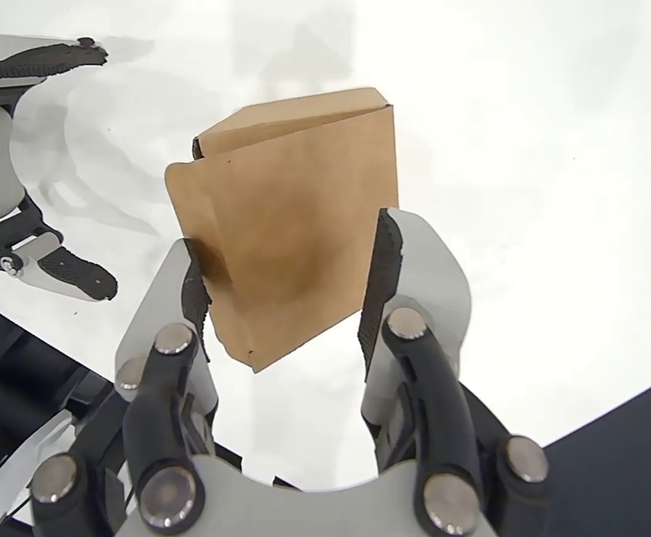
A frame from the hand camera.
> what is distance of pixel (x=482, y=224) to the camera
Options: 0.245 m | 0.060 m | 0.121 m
0.245 m
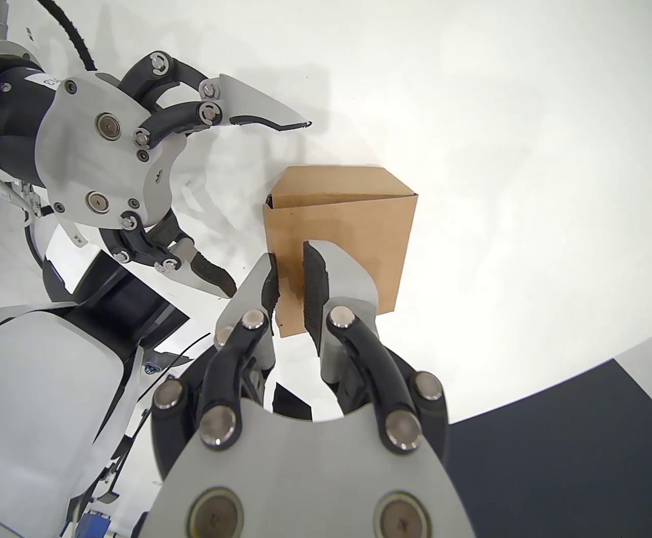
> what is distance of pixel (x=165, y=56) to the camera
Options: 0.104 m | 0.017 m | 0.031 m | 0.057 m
0.104 m
